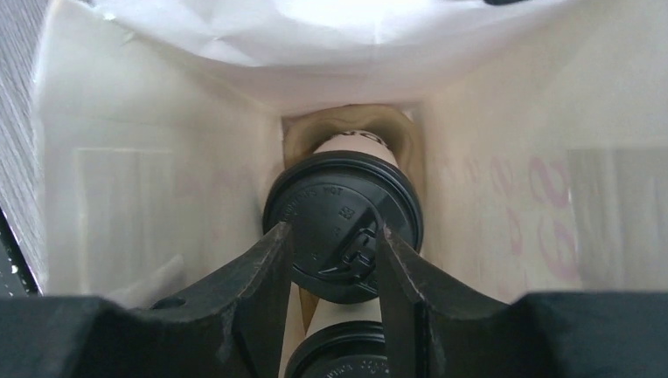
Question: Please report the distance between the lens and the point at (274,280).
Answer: It's about 11 cm away.

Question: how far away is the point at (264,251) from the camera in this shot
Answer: 11 cm, roughly.

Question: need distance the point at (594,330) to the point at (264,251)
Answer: About 9 cm apart.

